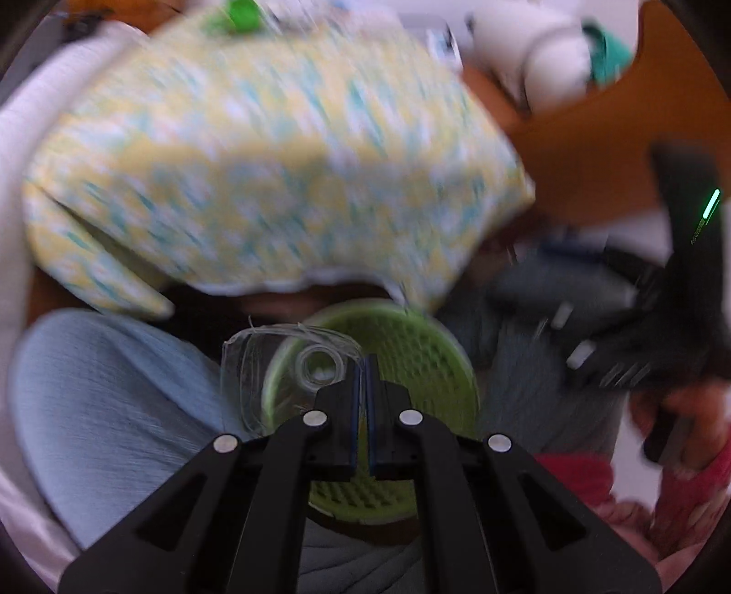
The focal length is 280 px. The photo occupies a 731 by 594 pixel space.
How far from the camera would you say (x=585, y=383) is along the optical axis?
0.175 meters

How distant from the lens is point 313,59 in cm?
17.5

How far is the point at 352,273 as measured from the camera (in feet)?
1.084

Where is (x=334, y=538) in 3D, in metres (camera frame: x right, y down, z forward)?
(-0.023, 0.214, 0.181)

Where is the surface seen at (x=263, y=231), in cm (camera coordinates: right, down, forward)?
(-7.9, -5.4, 21.7)

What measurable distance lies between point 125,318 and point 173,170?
0.112 m

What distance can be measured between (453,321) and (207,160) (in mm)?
367

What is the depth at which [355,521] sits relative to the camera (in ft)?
0.779

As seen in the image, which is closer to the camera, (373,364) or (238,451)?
(238,451)

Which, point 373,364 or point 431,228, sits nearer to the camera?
point 373,364

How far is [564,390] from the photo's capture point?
0.190 metres

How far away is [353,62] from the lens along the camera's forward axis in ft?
0.617

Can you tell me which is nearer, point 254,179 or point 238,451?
point 238,451

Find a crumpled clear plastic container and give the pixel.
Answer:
(292, 365)

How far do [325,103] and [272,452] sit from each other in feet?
0.597

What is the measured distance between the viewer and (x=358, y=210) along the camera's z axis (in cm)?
21.6

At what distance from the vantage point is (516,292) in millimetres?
262

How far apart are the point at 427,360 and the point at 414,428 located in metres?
0.340
